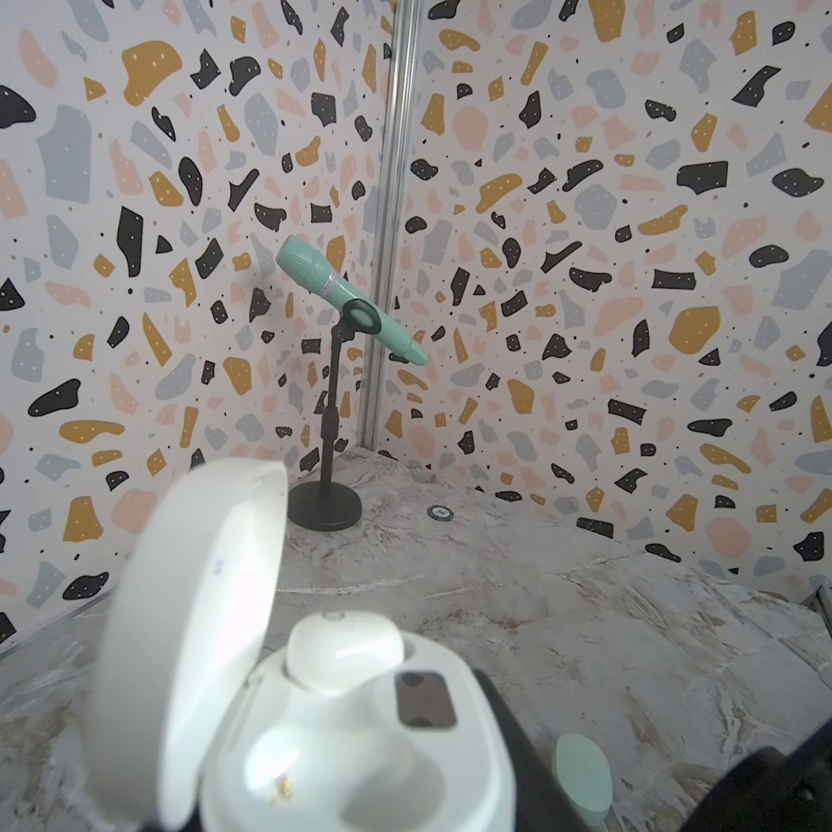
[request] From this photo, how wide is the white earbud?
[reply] 14 millimeters.
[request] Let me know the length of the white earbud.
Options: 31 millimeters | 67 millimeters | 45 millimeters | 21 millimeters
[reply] 21 millimeters
